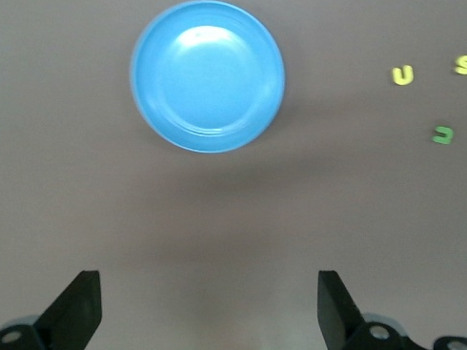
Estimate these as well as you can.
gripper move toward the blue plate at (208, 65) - Left: 24mm; up: 131mm; forward: 341mm.
